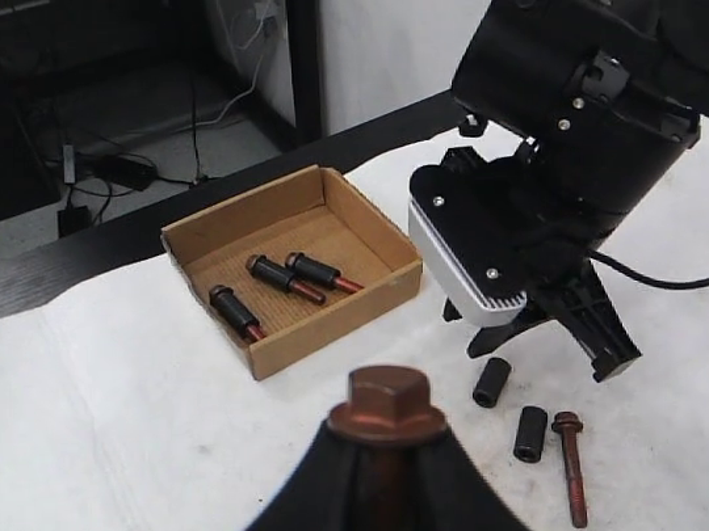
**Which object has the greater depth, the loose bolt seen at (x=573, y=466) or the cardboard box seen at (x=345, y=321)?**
The cardboard box.

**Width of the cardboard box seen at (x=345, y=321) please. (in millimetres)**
163 mm.

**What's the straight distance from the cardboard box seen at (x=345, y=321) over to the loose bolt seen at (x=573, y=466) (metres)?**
0.18 m.

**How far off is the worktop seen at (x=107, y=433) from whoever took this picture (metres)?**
0.44 m.

